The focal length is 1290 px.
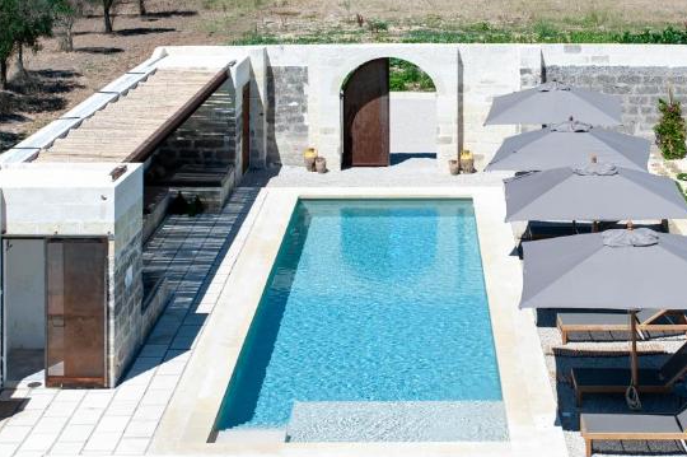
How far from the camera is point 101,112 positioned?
18824 millimetres

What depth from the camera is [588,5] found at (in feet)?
140

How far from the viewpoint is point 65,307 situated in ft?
46.4

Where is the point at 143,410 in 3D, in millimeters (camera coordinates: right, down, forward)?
(-2043, 1859, 13537)

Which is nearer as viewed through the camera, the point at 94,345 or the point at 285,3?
the point at 94,345

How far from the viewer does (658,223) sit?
19797mm

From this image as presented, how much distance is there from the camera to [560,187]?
52.0ft

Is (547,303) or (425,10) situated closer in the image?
(547,303)

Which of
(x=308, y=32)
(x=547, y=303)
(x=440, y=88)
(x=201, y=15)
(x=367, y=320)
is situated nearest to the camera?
(x=547, y=303)

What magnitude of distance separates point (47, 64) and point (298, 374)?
2327 cm

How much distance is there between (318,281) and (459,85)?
6964 mm

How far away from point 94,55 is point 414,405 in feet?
84.0

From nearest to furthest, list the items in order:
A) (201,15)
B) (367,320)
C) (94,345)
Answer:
(94,345) → (367,320) → (201,15)

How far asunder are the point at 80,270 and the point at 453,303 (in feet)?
17.6

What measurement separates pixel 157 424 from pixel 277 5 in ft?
103

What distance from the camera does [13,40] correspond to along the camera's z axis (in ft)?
102

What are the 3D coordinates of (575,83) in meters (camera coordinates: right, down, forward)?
(4.42, -2.76, 24.34)

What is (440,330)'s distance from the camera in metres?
16.3

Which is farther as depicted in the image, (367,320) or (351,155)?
(351,155)

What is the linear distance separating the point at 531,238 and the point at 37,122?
1390 cm

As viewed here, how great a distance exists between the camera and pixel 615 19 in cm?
3844

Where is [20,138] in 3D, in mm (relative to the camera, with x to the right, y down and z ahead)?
(-6648, -1878, 27286)

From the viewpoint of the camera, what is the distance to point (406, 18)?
38971 mm
